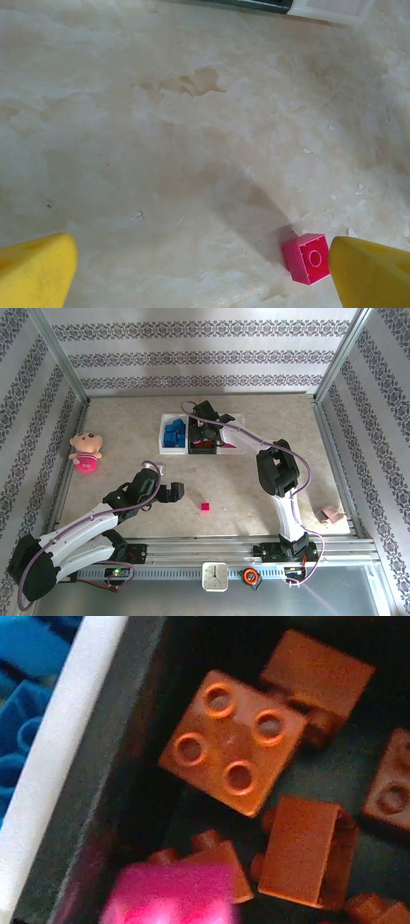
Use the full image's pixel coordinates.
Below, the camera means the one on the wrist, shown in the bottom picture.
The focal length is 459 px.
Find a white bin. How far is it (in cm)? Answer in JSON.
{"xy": [48, 769], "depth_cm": 10.9}
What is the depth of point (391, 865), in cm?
16.5
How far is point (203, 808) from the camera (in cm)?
17.6
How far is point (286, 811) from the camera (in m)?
0.144
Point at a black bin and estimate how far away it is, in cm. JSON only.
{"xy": [161, 697], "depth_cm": 12.1}
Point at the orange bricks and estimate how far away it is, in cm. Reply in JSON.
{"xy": [232, 743], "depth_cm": 12.9}
